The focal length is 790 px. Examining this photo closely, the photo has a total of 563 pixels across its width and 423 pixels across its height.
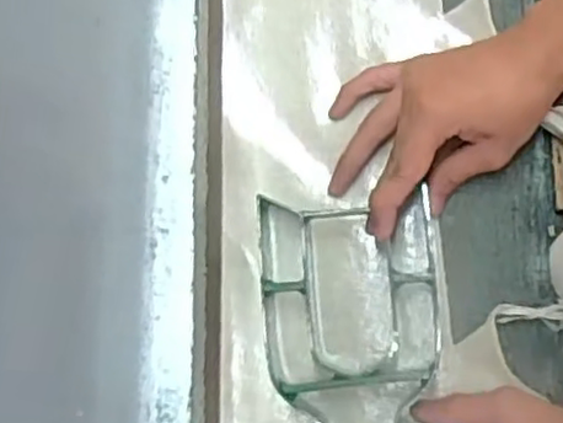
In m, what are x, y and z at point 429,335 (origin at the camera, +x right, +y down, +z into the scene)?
(0.095, 0.079, 0.504)

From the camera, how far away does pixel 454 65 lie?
470 millimetres

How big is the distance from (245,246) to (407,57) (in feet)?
0.544

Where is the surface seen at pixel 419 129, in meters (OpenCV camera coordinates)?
(0.081, -0.048, 0.453)

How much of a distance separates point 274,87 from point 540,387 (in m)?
0.260

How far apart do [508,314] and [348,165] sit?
0.455ft

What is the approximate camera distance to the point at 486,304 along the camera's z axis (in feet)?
1.631

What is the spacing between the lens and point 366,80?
1.673ft

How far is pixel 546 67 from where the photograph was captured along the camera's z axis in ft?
1.479

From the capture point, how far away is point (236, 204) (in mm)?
534

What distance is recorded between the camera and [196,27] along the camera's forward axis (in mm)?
451

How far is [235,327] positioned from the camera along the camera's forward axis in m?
0.519

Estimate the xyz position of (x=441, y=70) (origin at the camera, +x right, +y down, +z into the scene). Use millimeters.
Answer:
(97, -85, 467)

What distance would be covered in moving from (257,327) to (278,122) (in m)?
0.134

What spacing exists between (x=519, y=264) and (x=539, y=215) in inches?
1.37

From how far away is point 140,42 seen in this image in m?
0.448

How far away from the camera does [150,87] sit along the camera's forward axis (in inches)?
17.51

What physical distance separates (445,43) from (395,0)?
46 millimetres
